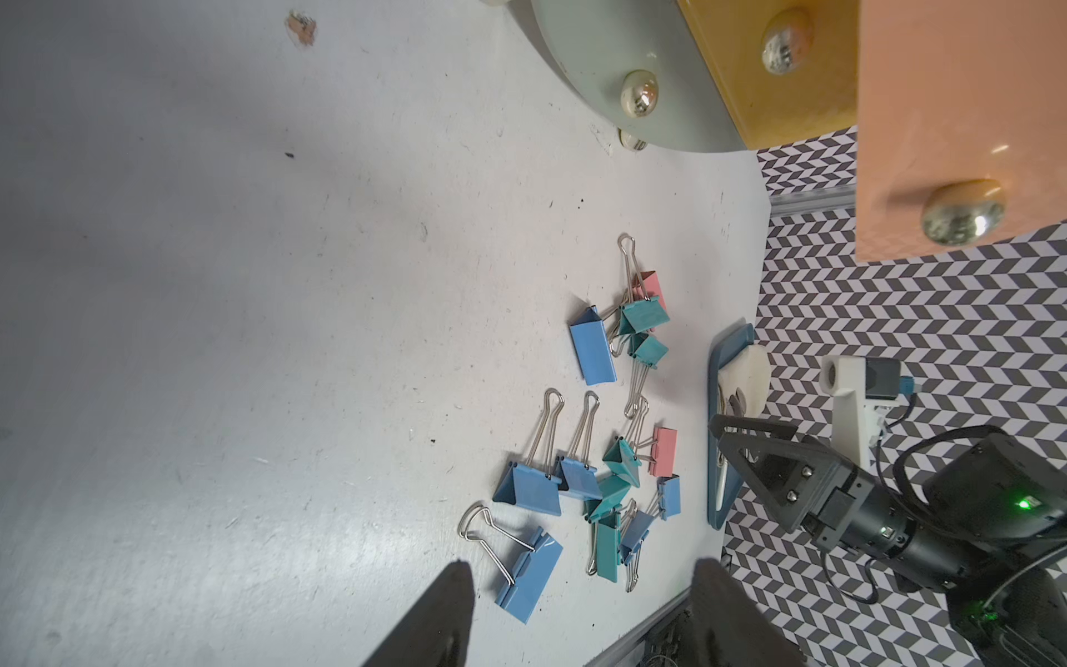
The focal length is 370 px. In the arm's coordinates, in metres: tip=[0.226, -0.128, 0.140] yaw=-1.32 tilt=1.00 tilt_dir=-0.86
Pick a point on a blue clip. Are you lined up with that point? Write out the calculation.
Blue clip: at (520, 593)
Where the gripper would land, going straight down: (340, 461)
Error right in the picture ≈ 0.106 m
Error up in the picture ≈ -0.116 m
Picture right, in the arm's axes = (cos(yaw), sin(yaw)) = (cos(-1.32), sin(-1.32)) = (0.248, -0.969)
Picture up, in the arm's axes = (-sin(yaw), cos(yaw)) = (0.969, 0.248)
Move = error right × picture right + error up × picture up = 0.106 × (0.248, -0.969) + (-0.116) × (0.969, 0.248) = (-0.086, -0.131) m
Target = tip + move = (0.226, -0.128) + (-0.086, -0.131) = (0.140, -0.259) m
Length of the move = √((-0.086)² + (-0.131)²) = 0.157 m
Lined up (within 0.02 m)? 0.157 ≥ 0.02, so no
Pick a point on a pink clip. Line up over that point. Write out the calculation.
Pink clip: at (664, 436)
Where the gripper would land, going straight down: (340, 461)
Error right in the picture ≈ 0.346 m
Error up in the picture ≈ -0.068 m, ignoring height (the point only appears above the landing spot because of the viewpoint)
Picture right, in the arm's axes = (cos(yaw), sin(yaw)) = (cos(-1.32), sin(-1.32)) = (0.248, -0.969)
Picture up, in the arm's axes = (-sin(yaw), cos(yaw)) = (0.969, 0.248)
Move = error right × picture right + error up × picture up = 0.346 × (0.248, -0.969) + (-0.068) × (0.969, 0.248) = (0.020, -0.352) m
Target = tip + move = (0.226, -0.128) + (0.020, -0.352) = (0.246, -0.480) m
Length of the move = √(0.020² + (-0.352)²) = 0.353 m
Lined up before moving (within 0.02 m)? 0.353 ≥ 0.02, so no
